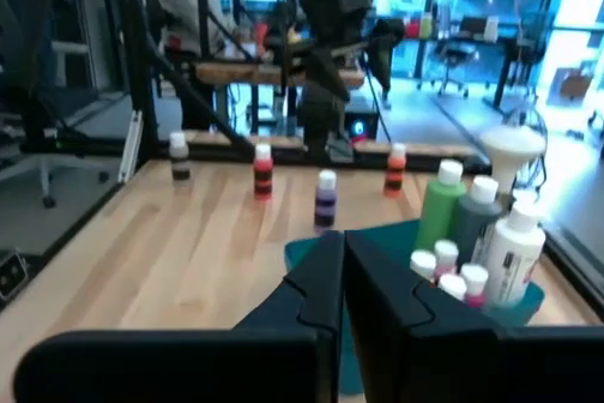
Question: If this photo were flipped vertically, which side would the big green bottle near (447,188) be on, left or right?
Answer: right

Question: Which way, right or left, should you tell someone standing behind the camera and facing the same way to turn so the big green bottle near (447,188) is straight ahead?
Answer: right

